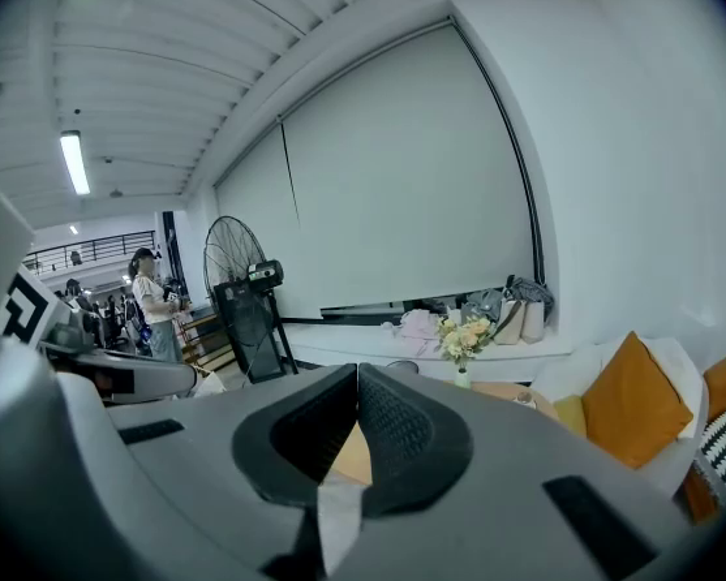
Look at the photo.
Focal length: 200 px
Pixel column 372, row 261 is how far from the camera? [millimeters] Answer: Estimated at 1403 millimeters.
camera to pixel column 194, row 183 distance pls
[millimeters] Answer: Approximately 2218 millimeters.
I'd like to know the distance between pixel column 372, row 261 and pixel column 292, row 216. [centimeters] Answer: Straight line: 87.6 centimeters.
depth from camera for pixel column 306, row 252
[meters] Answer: 1.682 meters or so.
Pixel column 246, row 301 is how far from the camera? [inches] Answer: 64.8 inches, roughly.
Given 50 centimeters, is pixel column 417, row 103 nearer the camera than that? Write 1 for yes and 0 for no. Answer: 0
